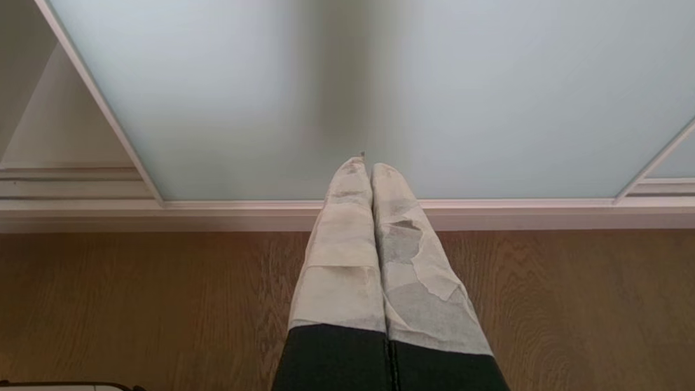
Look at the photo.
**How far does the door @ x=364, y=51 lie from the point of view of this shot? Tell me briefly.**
The depth is 541 millimetres.

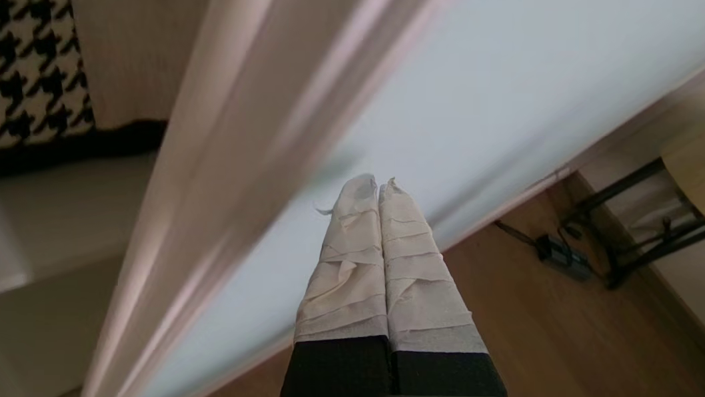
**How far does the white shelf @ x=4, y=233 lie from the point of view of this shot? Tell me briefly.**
The depth is 289 millimetres.

